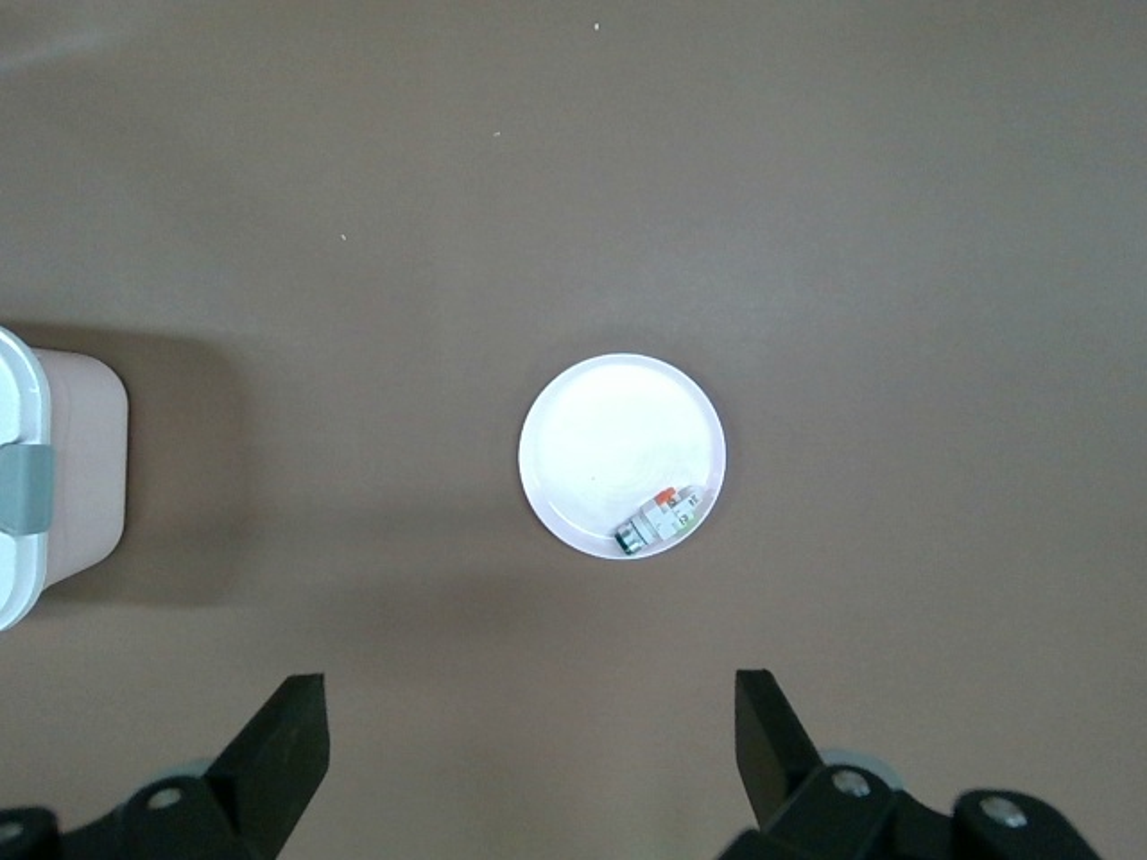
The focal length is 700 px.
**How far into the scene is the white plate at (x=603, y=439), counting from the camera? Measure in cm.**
approximately 63.3 cm

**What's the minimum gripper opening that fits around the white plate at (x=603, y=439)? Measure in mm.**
approximately 184 mm

